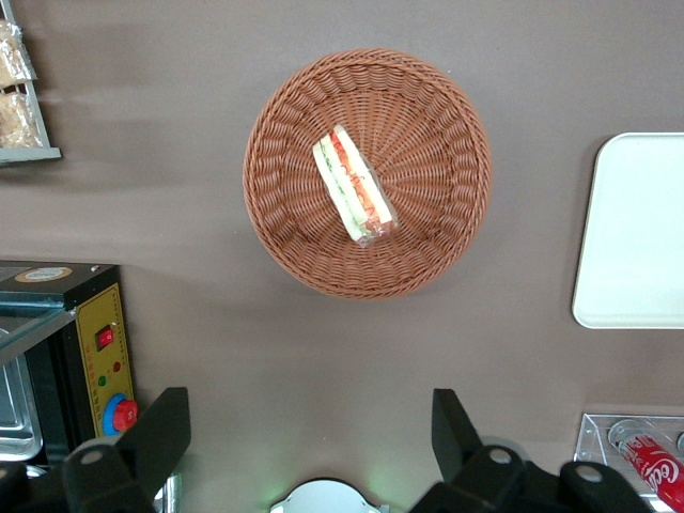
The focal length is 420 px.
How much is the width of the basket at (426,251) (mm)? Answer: 291 mm
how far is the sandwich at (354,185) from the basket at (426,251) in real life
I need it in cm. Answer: 14.6 cm
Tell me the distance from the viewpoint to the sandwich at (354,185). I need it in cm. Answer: 45.1 cm
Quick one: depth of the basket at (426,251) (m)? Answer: 0.536 m
